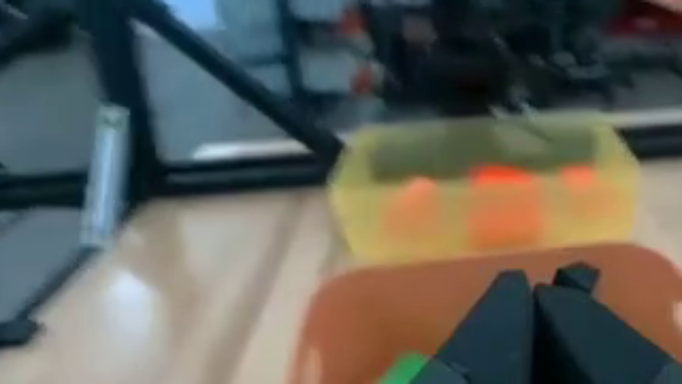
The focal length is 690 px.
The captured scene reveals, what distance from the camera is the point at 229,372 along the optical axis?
462mm

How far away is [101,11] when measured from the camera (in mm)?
756

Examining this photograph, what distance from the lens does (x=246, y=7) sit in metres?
3.14

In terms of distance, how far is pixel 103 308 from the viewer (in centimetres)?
56.9

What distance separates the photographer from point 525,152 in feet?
2.27

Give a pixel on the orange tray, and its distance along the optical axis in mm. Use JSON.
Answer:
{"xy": [339, 333], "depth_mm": 394}

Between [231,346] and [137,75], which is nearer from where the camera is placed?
[231,346]

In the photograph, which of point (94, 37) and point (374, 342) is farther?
point (94, 37)

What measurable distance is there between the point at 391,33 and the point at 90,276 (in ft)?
1.07

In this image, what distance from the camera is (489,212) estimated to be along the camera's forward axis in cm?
53.9

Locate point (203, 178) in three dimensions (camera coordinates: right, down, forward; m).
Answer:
(-0.147, -0.016, 0.795)

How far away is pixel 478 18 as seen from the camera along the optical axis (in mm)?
500

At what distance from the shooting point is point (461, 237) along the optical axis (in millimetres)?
554

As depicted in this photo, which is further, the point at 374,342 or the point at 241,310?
the point at 241,310

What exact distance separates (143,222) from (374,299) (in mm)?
399

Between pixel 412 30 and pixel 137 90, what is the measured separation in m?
0.35

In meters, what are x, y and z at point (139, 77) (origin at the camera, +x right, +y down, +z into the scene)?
(-0.211, -0.122, 0.780)

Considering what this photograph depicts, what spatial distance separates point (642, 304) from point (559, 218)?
17.4 cm
